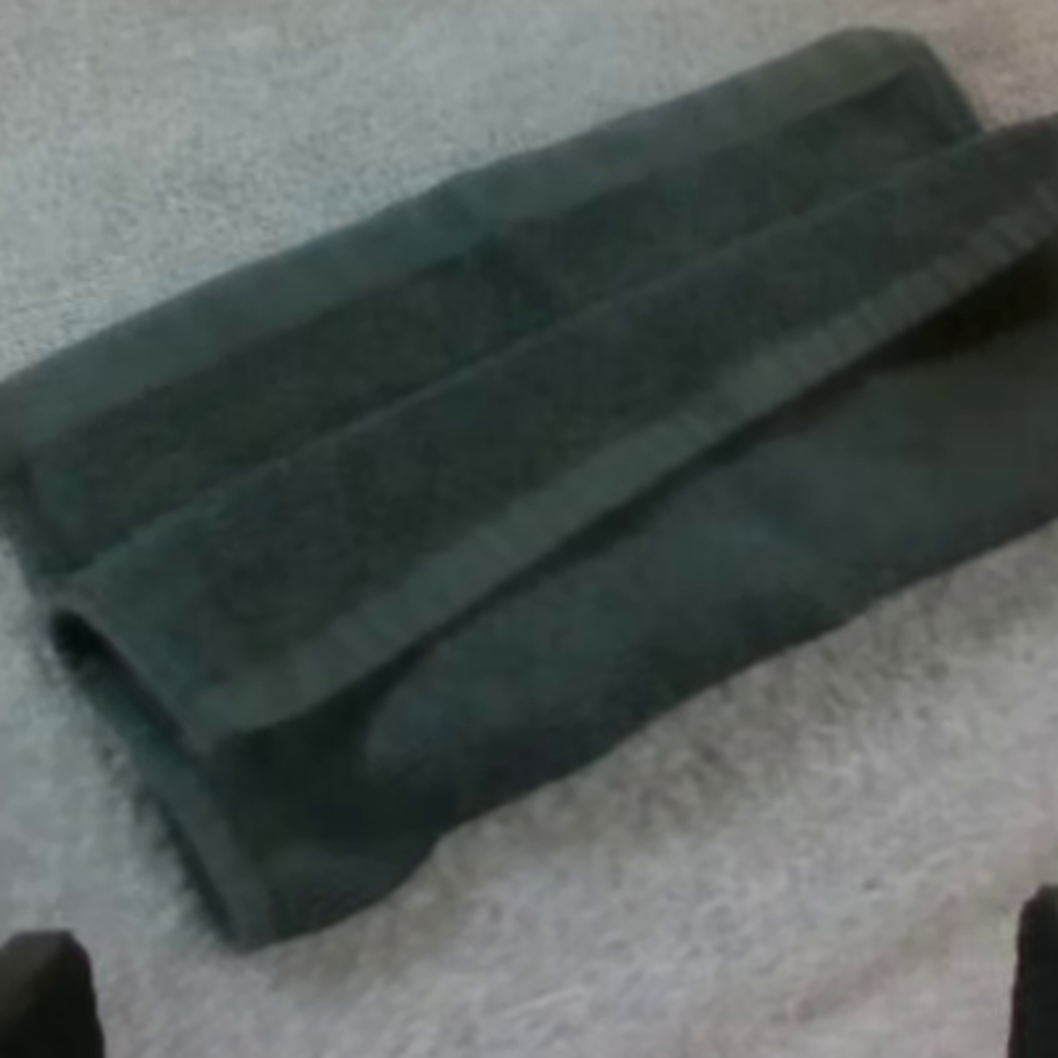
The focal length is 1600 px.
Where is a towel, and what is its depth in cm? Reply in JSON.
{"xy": [419, 503], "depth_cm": 33.4}
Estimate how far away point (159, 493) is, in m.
0.321
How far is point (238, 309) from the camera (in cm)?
34.1
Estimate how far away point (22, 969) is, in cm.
9.2
